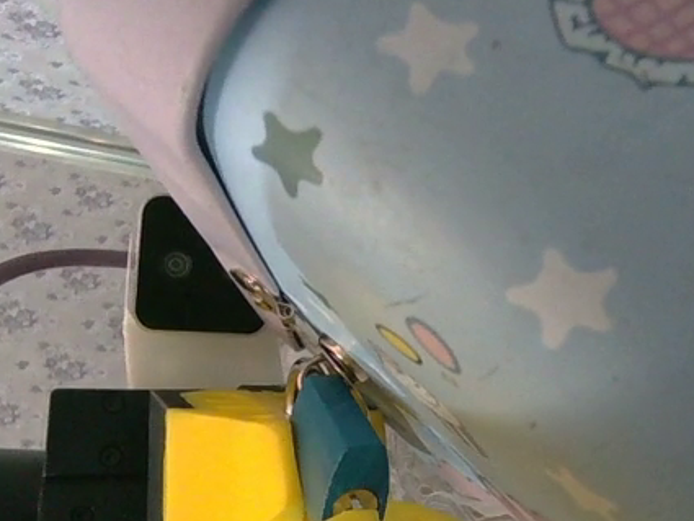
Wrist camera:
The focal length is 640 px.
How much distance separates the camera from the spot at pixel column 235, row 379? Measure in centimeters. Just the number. 20.4
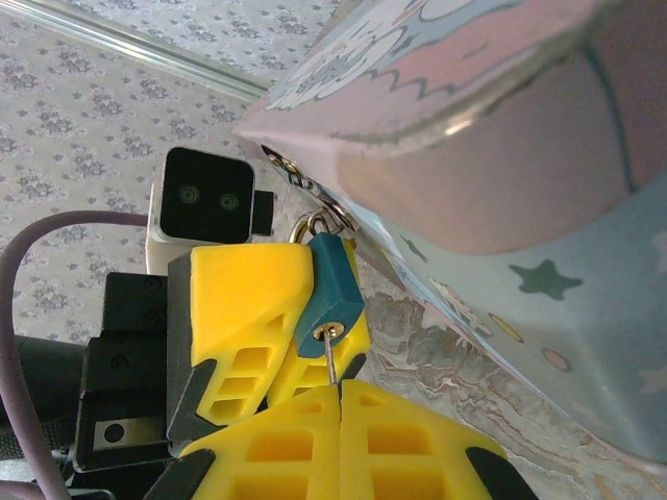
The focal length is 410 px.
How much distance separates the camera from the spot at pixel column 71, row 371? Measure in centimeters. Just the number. 19.2
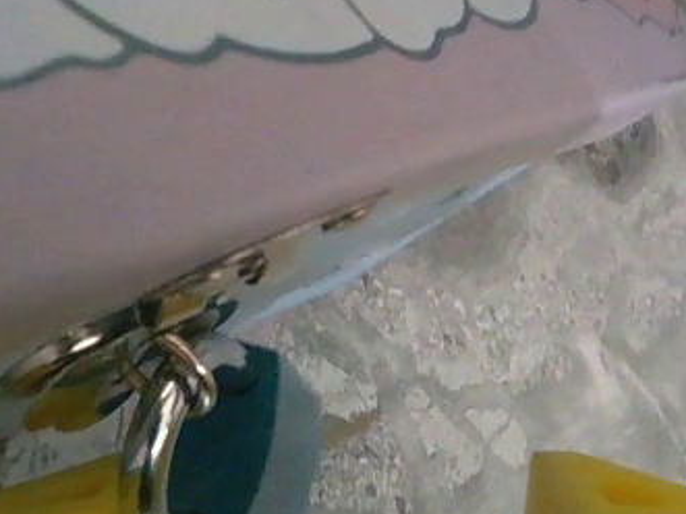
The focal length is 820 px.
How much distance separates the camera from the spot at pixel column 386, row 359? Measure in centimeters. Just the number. 15.6
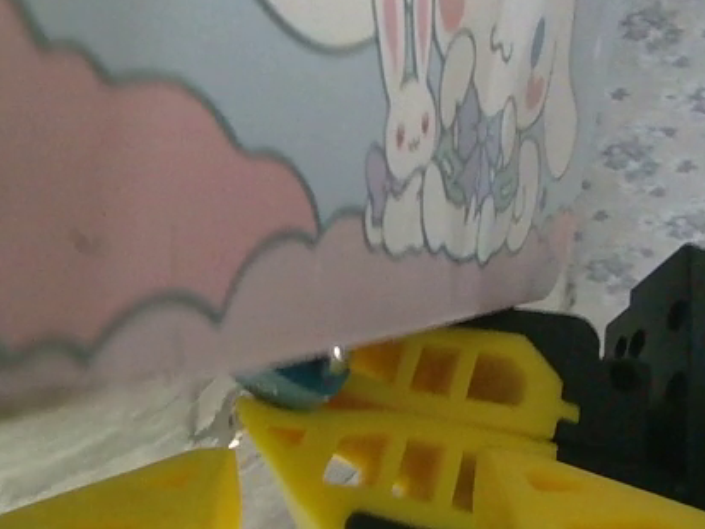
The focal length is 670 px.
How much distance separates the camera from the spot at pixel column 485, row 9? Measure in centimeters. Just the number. 9.0
